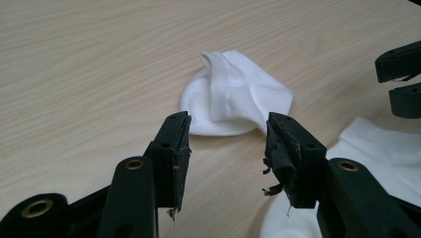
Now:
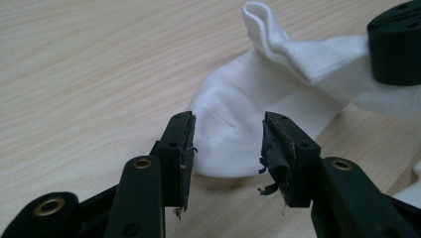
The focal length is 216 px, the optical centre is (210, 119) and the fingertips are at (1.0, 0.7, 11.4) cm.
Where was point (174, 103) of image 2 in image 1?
[167, 97]
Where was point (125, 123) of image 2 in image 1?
[130, 112]
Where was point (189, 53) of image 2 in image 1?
[177, 61]
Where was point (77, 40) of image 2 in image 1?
[89, 52]
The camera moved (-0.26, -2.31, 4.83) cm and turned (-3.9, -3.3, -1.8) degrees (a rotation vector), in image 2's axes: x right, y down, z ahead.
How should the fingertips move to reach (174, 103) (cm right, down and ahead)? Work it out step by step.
Match in image 1: (167, 97)
Lens distortion: small
Corrected for the turn = (167, 97) rotated by (3.9, 3.3, 1.8) degrees = (180, 81)
Disparity in y = 81 - 103 = -22 px
Pixels from centre = 81 - 119 = -38 px
Depth = (focal length * move down - pixels from centre * move ahead) / disparity = (216 * (-2.31) - (-38) * 4.83) / (-22) = (-498.96 - (-183.54)) / (-22) = -315.42 / (-22) = 14.3 cm
Right of the camera = (x - centre x) * depth / focal length = (174 - 210) * 14.3 / 216 = -2.4 cm
Down from the camera = (y - centre y) * depth / focal length = (103 - 119) * 14.3 / 216 = -1.1 cm
From the fingertips = (right, down, depth) - fingertips = (-2.4, -1.1, 14.3) - (1.0, 0.7, 11.4) = (-3.4, -1.8, 2.9) cm
Would closing now pinch that exact spot? no
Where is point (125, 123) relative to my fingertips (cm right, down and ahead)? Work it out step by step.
Match in image 1: (130, 112)
Lens distortion: small
Corrected for the turn = (130, 112) rotated by (3.9, 3.3, 1.8) degrees = (144, 95)
Disparity in y = 95 - 123 = -28 px
Pixels from centre = 95 - 119 = -24 px
Depth = (focal length * move down - pixels from centre * move ahead) / disparity = (216 * (-2.31) - (-24) * 4.83) / (-28) = (-498.96 - (-115.92)) / (-28) = -383.04 / (-28) = 13.7 cm
Right of the camera = (x - centre x) * depth / focal length = (125 - 210) * 13.7 / 216 = -5.4 cm
Down from the camera = (y - centre y) * depth / focal length = (123 - 119) * 13.7 / 216 = 0.3 cm
From the fingertips = (right, down, depth) - fingertips = (-5.4, 0.3, 13.7) - (1.0, 0.7, 11.4) = (-6.4, -0.4, 2.3) cm
Would closing now pinch that exact spot? no
